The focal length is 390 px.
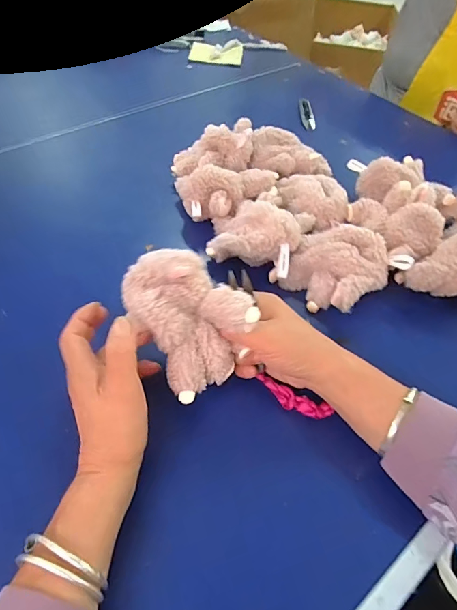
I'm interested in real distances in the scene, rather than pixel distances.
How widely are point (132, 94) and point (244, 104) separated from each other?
0.246m

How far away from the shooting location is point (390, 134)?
779mm

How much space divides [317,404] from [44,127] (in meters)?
0.753

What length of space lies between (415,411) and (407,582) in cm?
12.8

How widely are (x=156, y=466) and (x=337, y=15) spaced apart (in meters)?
2.441

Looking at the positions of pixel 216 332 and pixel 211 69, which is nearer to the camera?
pixel 216 332

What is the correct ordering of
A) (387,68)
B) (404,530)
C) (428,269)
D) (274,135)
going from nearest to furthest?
(404,530) < (428,269) < (274,135) < (387,68)

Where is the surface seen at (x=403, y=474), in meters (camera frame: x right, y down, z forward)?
(0.143, 0.139, 0.317)

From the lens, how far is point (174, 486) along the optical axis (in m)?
0.353

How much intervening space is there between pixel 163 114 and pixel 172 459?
0.750 meters

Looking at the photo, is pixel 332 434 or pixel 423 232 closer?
pixel 332 434

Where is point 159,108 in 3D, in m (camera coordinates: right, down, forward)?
(-0.152, -0.430, 0.848)

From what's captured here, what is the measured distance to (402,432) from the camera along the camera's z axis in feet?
1.033

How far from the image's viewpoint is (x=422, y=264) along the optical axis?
43.5 cm

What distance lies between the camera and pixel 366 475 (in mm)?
342

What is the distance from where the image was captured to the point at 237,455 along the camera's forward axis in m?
0.375

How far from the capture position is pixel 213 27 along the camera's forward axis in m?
1.003

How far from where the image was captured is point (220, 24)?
3.331 ft

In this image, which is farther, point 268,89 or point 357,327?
point 268,89

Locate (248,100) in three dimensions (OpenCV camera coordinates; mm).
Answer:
(44, -449, 851)

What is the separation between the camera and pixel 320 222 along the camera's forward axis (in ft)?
1.622

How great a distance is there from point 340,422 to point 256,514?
0.114m

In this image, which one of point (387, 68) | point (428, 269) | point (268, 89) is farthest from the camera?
point (387, 68)
